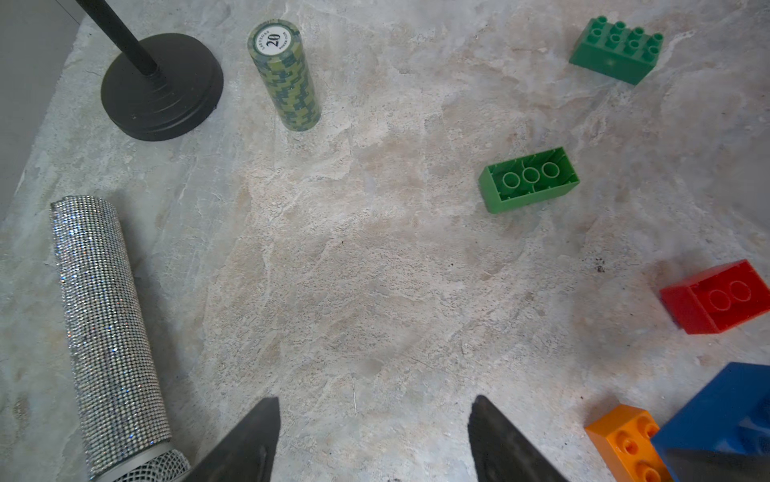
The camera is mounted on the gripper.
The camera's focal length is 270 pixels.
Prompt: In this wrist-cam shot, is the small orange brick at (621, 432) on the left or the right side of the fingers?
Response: Right

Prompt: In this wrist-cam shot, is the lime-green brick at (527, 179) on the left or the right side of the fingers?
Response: Right

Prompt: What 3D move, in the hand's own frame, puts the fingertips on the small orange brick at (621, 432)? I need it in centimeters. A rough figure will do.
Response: 15 cm right, then 8 cm down, then 4 cm forward

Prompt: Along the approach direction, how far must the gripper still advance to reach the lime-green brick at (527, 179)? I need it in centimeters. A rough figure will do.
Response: Roughly 15 cm

